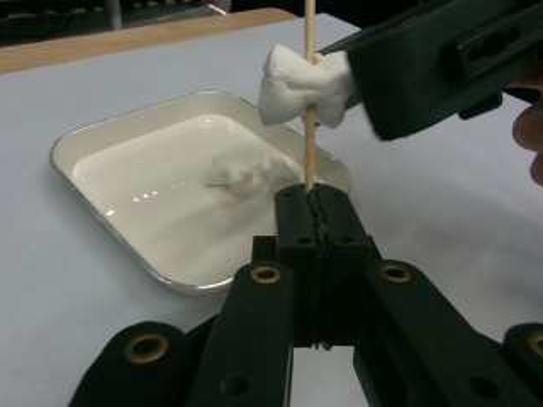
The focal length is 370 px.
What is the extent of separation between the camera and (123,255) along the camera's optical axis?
0.20 meters

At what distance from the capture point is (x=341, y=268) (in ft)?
0.25

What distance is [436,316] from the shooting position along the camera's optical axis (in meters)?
0.06

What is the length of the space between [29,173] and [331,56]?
0.20m

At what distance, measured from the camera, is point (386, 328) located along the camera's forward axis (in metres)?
0.06

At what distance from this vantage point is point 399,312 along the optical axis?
0.06 meters

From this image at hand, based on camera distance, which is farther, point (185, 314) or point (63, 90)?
point (63, 90)

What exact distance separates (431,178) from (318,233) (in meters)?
0.24

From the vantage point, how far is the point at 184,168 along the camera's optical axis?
251 mm

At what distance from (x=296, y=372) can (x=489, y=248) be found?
16.7 cm

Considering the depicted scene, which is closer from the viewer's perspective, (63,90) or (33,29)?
(63,90)

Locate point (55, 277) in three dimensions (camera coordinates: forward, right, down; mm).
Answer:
(180, -106, 36)

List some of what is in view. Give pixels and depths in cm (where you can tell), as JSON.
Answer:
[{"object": "thin wooden skewer", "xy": [307, 144]}, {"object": "white rectangular tray", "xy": [61, 156], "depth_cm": 22.2}, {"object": "white marshmallow", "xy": [304, 83], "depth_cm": 11.5}]

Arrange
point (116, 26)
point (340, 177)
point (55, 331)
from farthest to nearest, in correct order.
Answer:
point (116, 26)
point (340, 177)
point (55, 331)

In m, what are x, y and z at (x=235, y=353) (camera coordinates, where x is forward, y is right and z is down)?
(0.054, -0.005, 0.022)

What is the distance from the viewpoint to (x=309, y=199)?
0.10 m

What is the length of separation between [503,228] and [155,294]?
24.5 cm

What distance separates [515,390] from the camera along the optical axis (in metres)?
0.05
